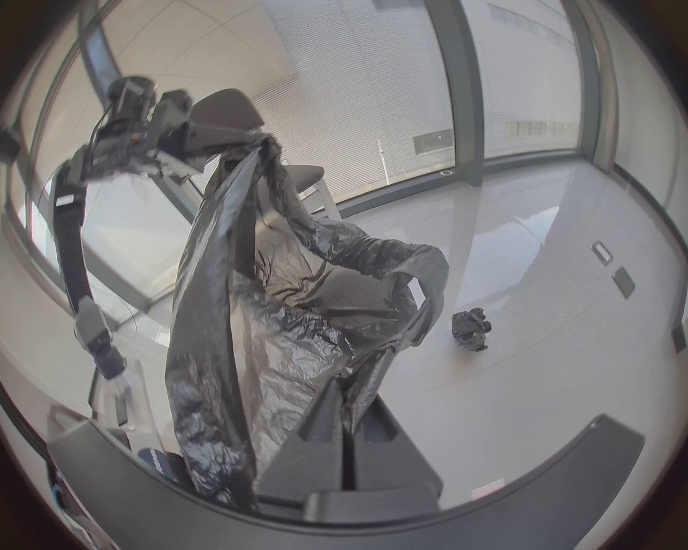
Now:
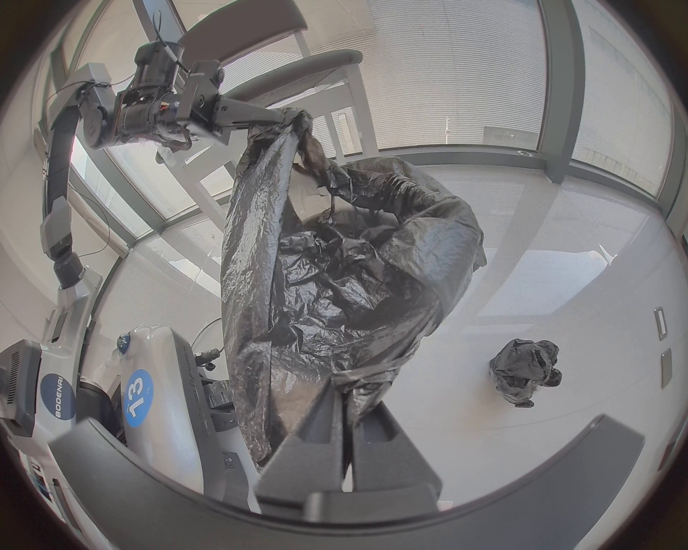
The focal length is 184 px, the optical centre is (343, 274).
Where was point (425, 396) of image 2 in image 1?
[421, 368]
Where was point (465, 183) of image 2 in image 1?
[405, 215]
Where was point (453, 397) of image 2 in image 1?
[439, 363]
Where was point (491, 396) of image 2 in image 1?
[463, 354]
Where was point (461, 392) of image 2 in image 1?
[443, 358]
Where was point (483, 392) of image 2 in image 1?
[457, 353]
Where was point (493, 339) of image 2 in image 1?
[451, 318]
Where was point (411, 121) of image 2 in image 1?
[353, 177]
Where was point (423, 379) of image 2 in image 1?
[416, 359]
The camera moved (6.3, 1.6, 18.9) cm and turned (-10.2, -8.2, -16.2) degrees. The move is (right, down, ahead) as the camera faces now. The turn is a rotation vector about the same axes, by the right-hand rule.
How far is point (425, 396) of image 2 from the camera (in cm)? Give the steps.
In image 1: (421, 368)
Lens distortion: too large to triangulate
Depth ~ 29.3 cm
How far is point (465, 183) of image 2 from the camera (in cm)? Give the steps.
In image 1: (405, 215)
Lens distortion: too large to triangulate
Depth ~ 56.7 cm
